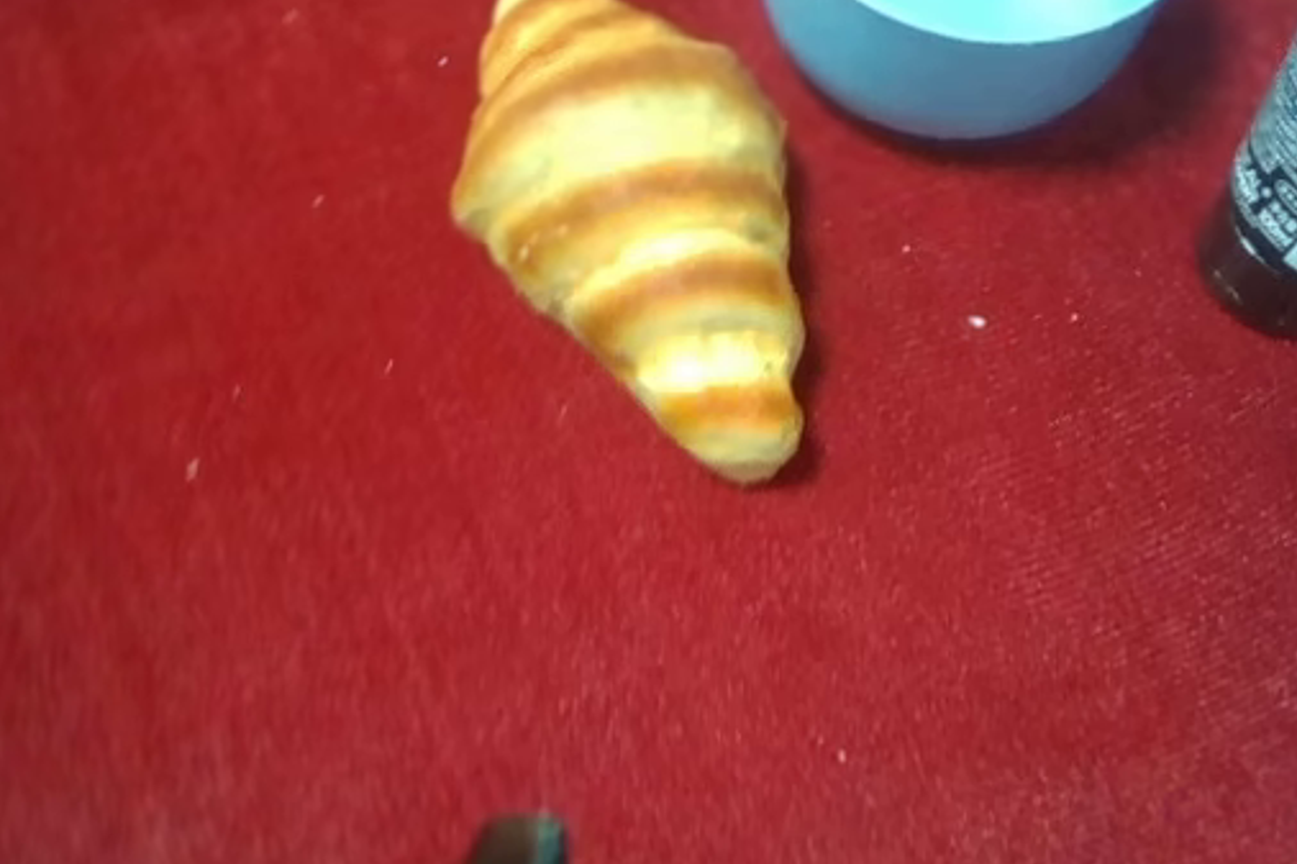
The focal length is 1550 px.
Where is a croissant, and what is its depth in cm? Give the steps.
Location: (624, 165)
Opposite edges: (485, 37), (803, 343)
Size in pixels = sqrt((803 - 485)**2 + (343 - 37)**2) = 441 px
Real size ~ 10.7 cm
Distance = focal length * real size / size in pixels = 1550 * 10.7 / 441 = 37.6 cm
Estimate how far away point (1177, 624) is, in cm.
35.0
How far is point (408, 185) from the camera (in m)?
0.386
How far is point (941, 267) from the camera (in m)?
0.385
